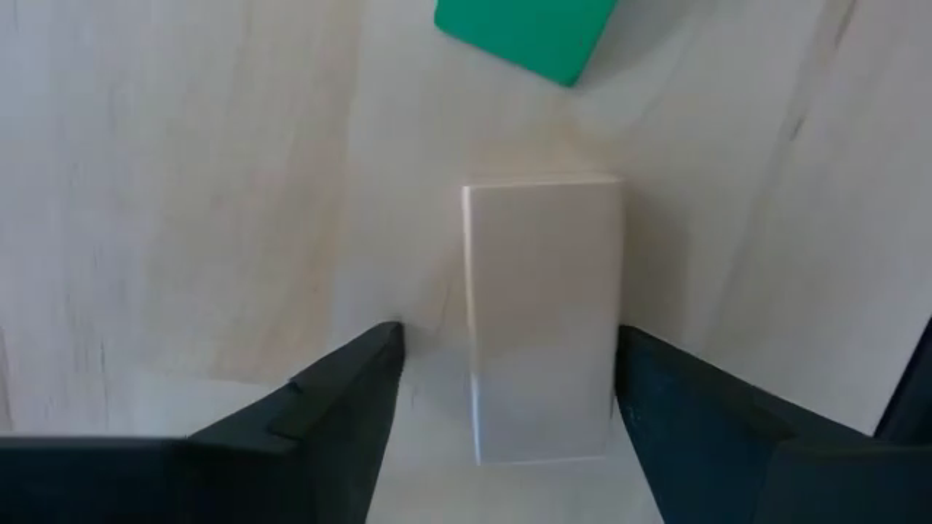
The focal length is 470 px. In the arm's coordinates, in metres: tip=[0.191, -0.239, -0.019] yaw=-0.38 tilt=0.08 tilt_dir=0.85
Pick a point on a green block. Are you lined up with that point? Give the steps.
Green block: at (527, 34)
Going straight down, the gripper lands at: (512, 348)
Error right in the picture ≈ 0.001 m
Error up in the picture ≈ 0.066 m
Picture right, in the arm's axes = (cos(yaw), sin(yaw)) = (cos(-0.38), sin(-0.38)) = (0.929, -0.371)
Picture up, in the arm's axes = (-sin(yaw), cos(yaw)) = (0.371, 0.929)
Move = error right × picture right + error up × picture up = 0.001 × (0.929, -0.371) + 0.066 × (0.371, 0.929) = (0.025, 0.061) m
Goal = tip + move = (0.191, -0.239) + (0.025, 0.061) = (0.216, -0.178) m
Length of the move = √(0.025² + 0.061²) = 0.066 m
Lined up (within 0.02 m)? 0.066 ≥ 0.02, so no
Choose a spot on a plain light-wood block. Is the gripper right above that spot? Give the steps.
Plain light-wood block: at (542, 315)
Going straight down, the gripper lands at: (512, 348)
Error right in the picture ≈ 0.004 m
Error up in the picture ≈ 0.012 m
Picture right, in the arm's axes = (cos(yaw), sin(yaw)) = (cos(-0.38), sin(-0.38)) = (0.929, -0.371)
Picture up, in the arm's axes = (-sin(yaw), cos(yaw)) = (0.371, 0.929)
Move = error right × picture right + error up × picture up = 0.004 × (0.929, -0.371) + 0.012 × (0.371, 0.929) = (0.008, 0.010) m
Goal = tip + move = (0.191, -0.239) + (0.008, 0.010) = (0.199, -0.229) m
Length of the move = √(0.008² + 0.010²) = 0.013 m
Lined up (within 0.02 m)? 0.013 < 0.02, so yes
